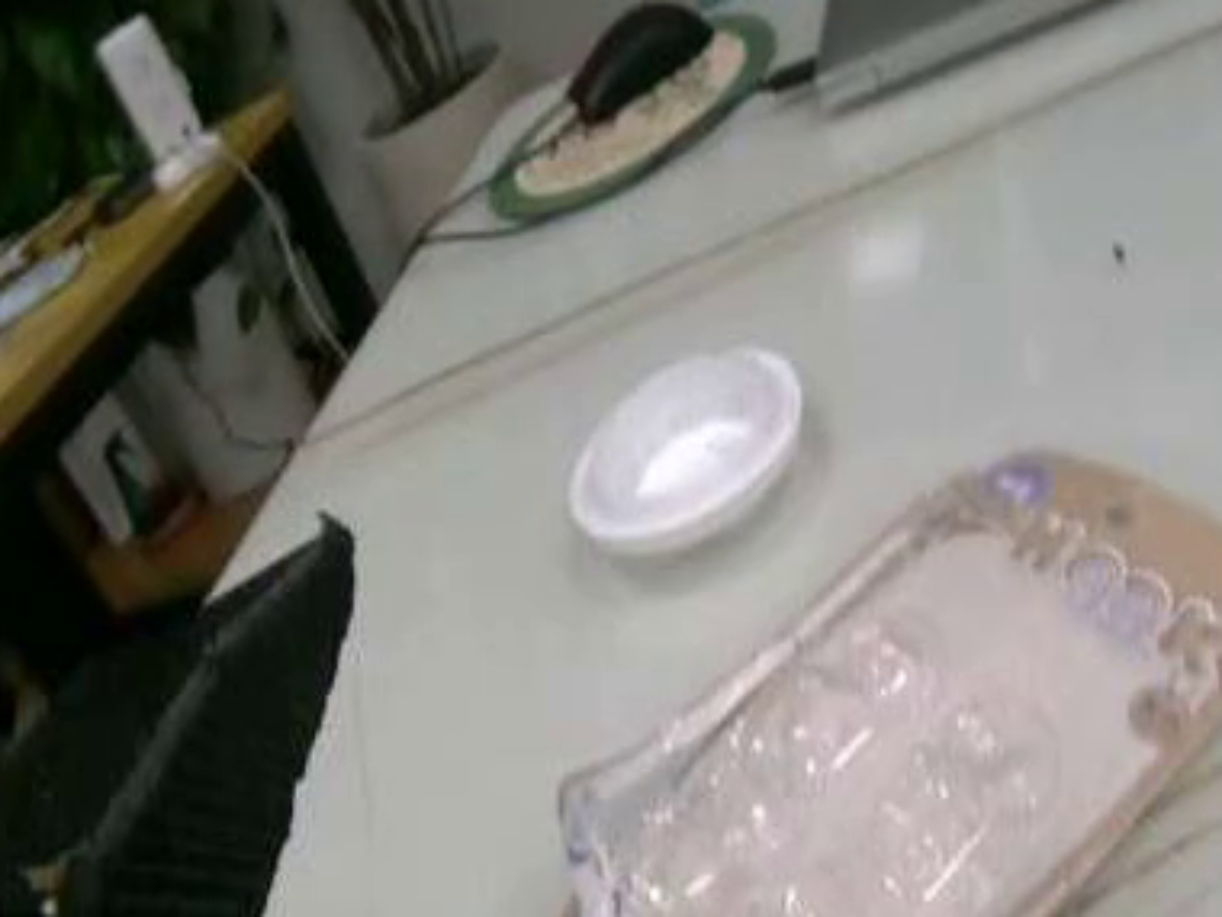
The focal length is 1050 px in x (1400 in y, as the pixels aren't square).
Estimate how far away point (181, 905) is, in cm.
8.3
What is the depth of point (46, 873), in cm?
7.2
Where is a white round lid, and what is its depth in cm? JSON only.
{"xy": [696, 442], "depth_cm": 41.4}
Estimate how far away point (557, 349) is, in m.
0.534
